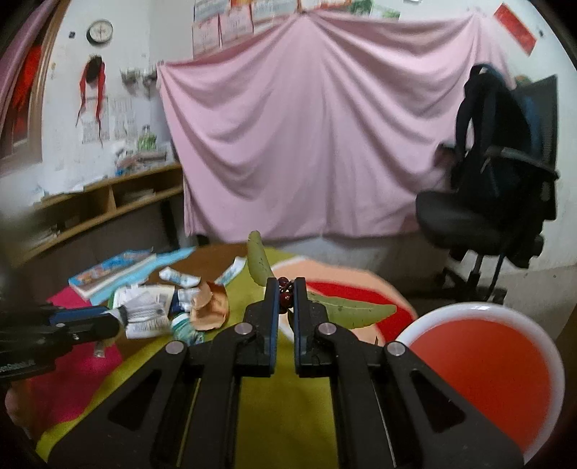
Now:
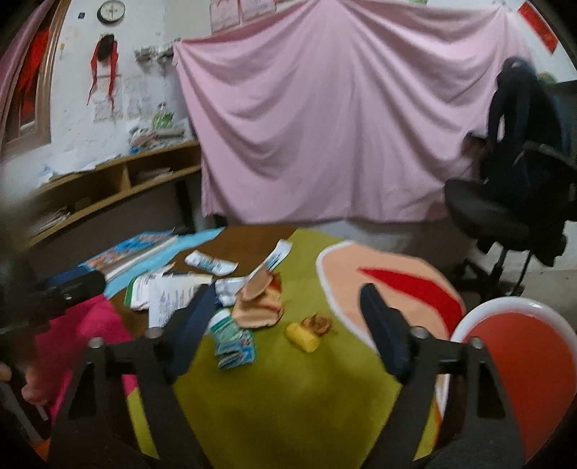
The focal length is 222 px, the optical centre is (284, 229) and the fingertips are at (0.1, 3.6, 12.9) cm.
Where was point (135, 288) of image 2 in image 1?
[116, 297]
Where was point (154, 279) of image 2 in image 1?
[131, 289]
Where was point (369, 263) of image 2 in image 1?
[314, 276]
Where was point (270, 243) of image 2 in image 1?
[231, 260]
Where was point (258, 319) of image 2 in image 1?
[208, 322]
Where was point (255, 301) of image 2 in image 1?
[206, 307]
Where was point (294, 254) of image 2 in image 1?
[247, 269]
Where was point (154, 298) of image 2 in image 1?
[130, 304]
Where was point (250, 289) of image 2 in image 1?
[201, 298]
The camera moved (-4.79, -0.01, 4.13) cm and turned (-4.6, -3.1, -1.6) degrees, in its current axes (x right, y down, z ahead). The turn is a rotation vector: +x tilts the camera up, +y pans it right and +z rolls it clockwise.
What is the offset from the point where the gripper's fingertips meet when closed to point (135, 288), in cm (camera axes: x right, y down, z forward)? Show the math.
Same point in image 1: (116, 297)
Lens distortion: too large to triangulate
Depth ≈ 20.0 cm
Right of the camera ≈ -16.6 cm
Down from the camera ≈ 6.6 cm
Offset = (right, down, depth) − fingertips = (-16.6, 6.6, 20.0) − (0.1, 3.6, 12.9) = (-16.7, 3.0, 7.1) cm
Would the fingertips close on that exact spot? no
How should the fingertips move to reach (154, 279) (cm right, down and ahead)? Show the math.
Same point in image 1: (131, 289)
Lens distortion: too large to triangulate
Depth ≈ 19.2 cm
Right of the camera ≈ -13.1 cm
Down from the camera ≈ 5.0 cm
Offset = (right, down, depth) − fingertips = (-13.1, 5.0, 19.2) − (0.1, 3.6, 12.9) = (-13.2, 1.4, 6.3) cm
Would the fingertips close on that exact spot? no
